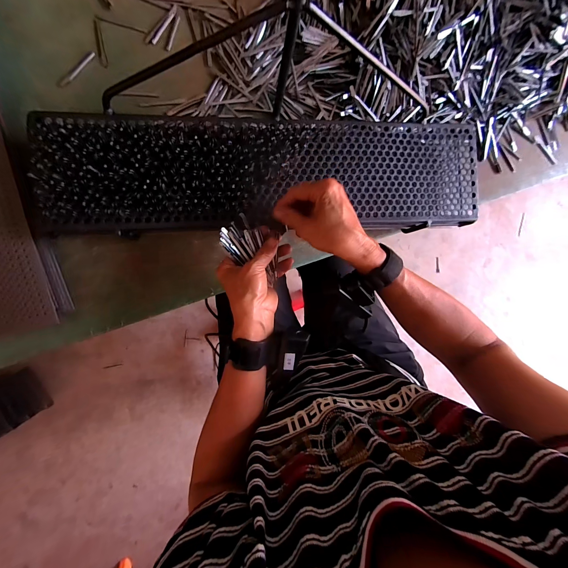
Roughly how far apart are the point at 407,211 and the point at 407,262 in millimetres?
790

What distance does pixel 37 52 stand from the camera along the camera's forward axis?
0.379 meters

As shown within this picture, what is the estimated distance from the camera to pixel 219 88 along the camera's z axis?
1.355ft

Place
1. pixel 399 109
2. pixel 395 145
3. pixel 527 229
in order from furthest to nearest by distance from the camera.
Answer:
1. pixel 527 229
2. pixel 399 109
3. pixel 395 145

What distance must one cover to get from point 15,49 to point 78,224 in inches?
10.99

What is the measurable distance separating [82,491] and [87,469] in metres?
0.073

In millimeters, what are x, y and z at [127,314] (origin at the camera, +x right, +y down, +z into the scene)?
(-239, 46, 405)

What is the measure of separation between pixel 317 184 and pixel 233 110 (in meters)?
0.237

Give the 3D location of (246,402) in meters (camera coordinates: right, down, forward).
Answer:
(-0.044, 0.140, 0.313)

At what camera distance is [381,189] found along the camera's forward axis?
0.381 meters

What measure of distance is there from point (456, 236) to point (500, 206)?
24.2 centimetres

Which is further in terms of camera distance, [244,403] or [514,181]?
[514,181]

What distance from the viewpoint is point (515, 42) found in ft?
1.398

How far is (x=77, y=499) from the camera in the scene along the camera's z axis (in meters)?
0.933

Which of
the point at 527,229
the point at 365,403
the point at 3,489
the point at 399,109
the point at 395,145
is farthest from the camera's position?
the point at 527,229

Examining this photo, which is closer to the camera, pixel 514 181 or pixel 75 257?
pixel 75 257

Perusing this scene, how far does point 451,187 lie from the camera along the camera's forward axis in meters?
0.395

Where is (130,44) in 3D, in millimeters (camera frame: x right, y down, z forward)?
(-228, -356, 395)

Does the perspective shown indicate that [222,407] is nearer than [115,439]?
Yes

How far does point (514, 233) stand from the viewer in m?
1.133

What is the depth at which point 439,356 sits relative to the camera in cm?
35.7

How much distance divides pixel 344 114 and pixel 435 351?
1.265 ft

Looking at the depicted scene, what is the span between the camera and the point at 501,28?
403 mm
